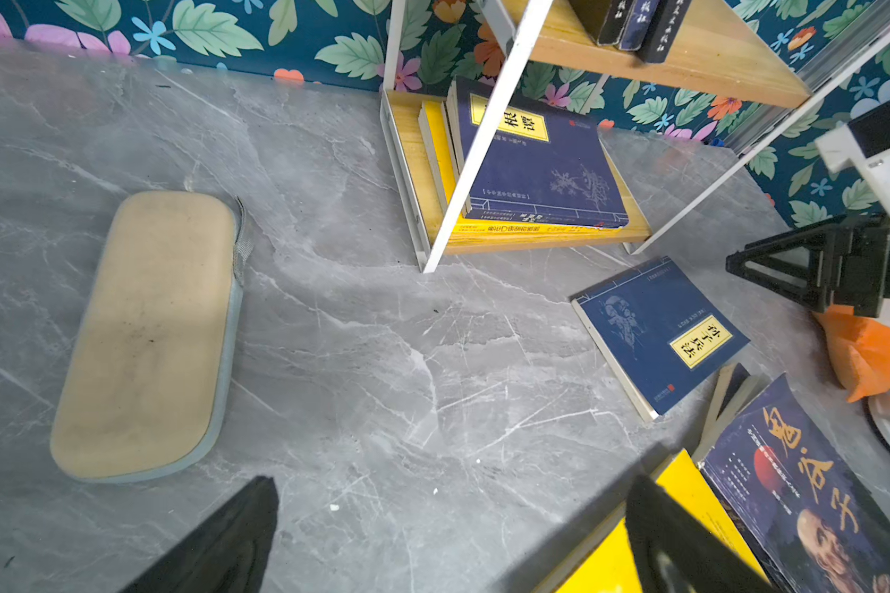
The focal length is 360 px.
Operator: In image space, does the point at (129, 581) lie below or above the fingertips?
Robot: Below.
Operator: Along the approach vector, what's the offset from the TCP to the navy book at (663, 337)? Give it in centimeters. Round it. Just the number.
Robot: 26
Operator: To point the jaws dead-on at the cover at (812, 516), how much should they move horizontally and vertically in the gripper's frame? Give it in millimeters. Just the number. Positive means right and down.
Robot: [+335, +231]
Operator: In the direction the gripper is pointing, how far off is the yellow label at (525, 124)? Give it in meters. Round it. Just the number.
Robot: 0.34
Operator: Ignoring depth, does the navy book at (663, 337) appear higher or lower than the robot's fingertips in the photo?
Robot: Higher.
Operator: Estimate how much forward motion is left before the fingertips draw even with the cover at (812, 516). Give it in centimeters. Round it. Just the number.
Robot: 14
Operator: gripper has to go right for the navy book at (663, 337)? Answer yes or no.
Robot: Yes.
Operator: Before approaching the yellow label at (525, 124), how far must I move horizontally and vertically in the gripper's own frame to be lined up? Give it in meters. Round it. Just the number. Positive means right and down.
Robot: [+0.08, -0.07]
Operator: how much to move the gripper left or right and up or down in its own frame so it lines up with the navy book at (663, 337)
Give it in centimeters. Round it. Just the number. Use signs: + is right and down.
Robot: [+23, +13]
